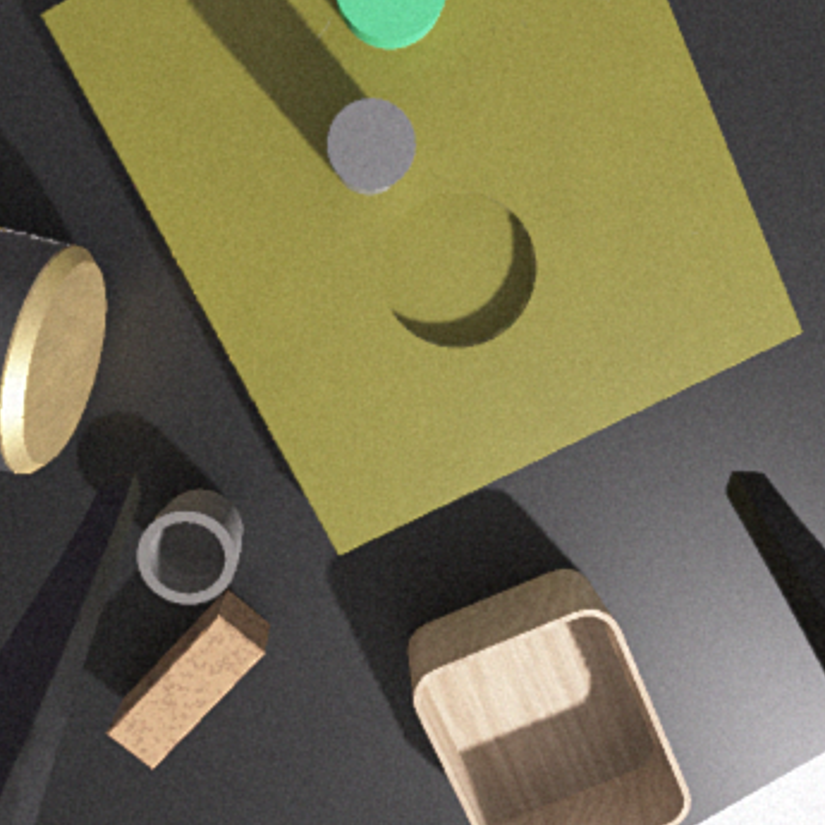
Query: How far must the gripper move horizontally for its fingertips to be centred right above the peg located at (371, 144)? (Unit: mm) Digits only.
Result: 58
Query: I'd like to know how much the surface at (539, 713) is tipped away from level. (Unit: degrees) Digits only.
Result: 0
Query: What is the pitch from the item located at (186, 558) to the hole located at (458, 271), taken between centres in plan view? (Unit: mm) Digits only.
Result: 137
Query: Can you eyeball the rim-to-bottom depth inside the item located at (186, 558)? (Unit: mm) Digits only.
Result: 24
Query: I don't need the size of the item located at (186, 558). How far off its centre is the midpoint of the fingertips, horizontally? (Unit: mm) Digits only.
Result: 105
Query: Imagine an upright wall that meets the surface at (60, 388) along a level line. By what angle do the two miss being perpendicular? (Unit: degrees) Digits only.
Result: 90
